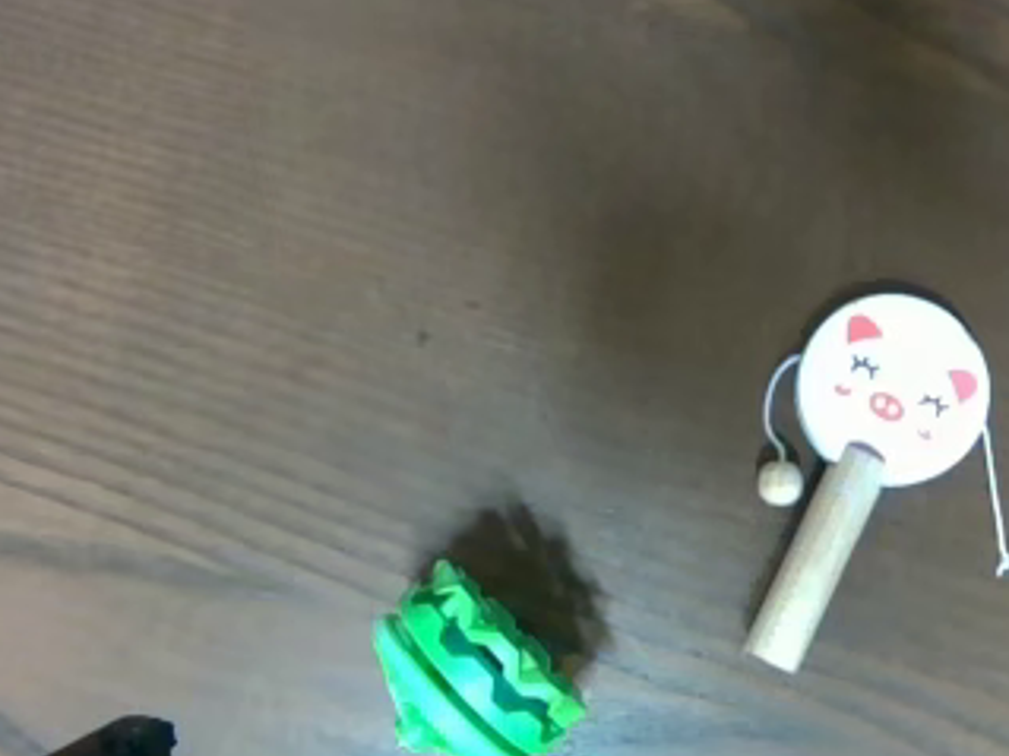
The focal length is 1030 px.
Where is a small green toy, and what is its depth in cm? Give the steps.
Position in the image: (491, 710)
Endpoints: (406, 744), (520, 630)
Span in pixels = sqrt((520 - 406)^2 + (744 - 630)^2) = 161 px
True span ≈ 3.8 cm
Distance = focal length * true span / span in pixels = 1030 * 3.8 / 161 = 24.3 cm
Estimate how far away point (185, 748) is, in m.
0.27
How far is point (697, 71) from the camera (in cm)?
28.6
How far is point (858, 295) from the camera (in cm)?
28.1
